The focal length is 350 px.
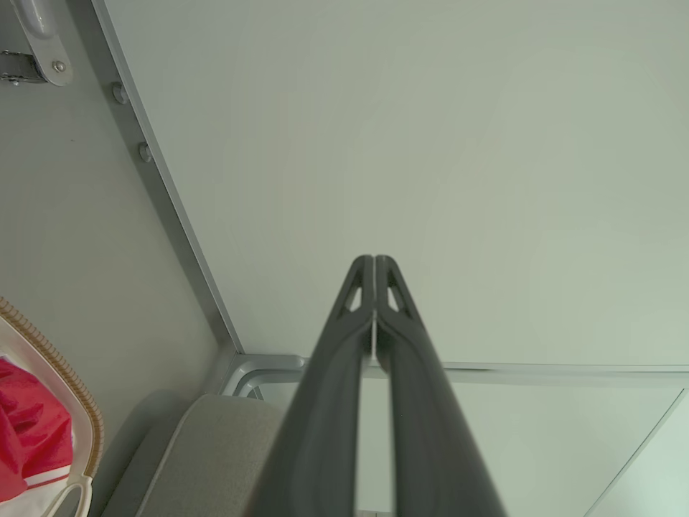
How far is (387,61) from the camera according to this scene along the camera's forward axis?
1.574 ft

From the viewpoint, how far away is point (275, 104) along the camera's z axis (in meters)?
0.54

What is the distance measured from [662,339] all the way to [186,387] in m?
1.04

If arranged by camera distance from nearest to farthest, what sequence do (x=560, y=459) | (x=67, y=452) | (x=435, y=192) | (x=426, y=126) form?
(x=67, y=452)
(x=426, y=126)
(x=435, y=192)
(x=560, y=459)

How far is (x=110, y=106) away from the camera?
61.0 cm

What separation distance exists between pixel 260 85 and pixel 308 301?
1.465ft

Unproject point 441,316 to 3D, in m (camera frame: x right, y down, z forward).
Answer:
(0.214, 0.126, 0.757)

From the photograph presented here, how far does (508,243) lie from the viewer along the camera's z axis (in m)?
0.61

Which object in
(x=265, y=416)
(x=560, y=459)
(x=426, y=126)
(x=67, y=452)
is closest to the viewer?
(x=67, y=452)

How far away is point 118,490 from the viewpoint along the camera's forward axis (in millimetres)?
605

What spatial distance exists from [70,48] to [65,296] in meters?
0.39

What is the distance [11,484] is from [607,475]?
1.40 meters

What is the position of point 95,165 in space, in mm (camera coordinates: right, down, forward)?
(-414, -155, 584)

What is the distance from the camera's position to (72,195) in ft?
1.78

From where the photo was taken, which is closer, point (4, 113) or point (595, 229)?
point (4, 113)

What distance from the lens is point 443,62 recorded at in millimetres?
465

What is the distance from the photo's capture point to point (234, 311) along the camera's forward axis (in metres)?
0.84

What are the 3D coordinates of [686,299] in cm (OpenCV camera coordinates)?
(65.0, 8.0, 60.5)

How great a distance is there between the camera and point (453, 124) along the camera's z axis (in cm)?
51.2

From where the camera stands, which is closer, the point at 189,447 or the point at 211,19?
the point at 211,19

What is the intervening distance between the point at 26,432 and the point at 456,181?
633 millimetres

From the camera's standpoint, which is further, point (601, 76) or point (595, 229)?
point (595, 229)

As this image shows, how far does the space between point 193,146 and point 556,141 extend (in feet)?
1.94
